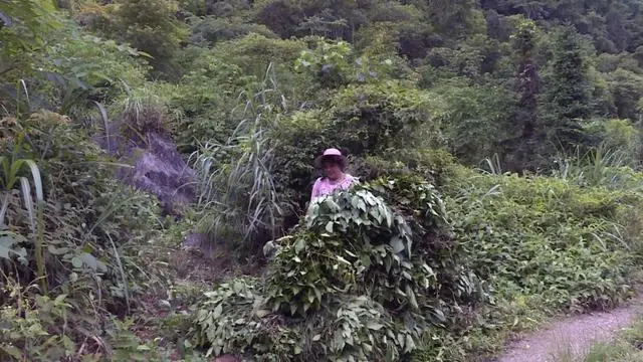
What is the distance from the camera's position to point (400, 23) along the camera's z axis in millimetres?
27922

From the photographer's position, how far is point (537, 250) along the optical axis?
6.08 meters

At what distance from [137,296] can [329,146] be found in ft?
8.37

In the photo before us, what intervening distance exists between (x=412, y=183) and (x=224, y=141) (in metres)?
4.03

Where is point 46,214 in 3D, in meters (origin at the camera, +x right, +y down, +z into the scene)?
(-1.61, 0.20, 3.42)

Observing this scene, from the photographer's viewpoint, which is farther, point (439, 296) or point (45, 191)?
point (439, 296)

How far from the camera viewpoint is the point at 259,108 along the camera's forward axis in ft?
21.0

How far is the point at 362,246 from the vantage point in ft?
13.9

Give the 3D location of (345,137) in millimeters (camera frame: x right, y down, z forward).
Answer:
(233, -431, 5750)

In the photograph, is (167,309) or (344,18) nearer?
(167,309)

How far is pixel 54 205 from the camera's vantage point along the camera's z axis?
3492mm

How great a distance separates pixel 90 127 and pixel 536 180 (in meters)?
5.74

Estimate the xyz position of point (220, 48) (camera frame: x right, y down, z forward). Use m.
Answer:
(-2.63, -3.44, 15.21)

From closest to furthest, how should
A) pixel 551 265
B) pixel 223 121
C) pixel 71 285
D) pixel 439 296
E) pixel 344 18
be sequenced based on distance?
pixel 71 285, pixel 439 296, pixel 551 265, pixel 223 121, pixel 344 18

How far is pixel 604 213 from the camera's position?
23.0ft

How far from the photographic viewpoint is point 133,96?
6875 millimetres

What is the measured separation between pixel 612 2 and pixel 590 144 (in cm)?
3272

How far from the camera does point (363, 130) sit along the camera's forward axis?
5.75 metres

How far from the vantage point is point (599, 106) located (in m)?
14.8

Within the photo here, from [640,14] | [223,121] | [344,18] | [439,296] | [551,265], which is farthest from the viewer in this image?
[640,14]

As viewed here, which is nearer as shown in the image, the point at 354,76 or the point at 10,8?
the point at 10,8

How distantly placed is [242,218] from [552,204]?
3866 mm

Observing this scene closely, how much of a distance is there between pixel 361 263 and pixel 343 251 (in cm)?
15
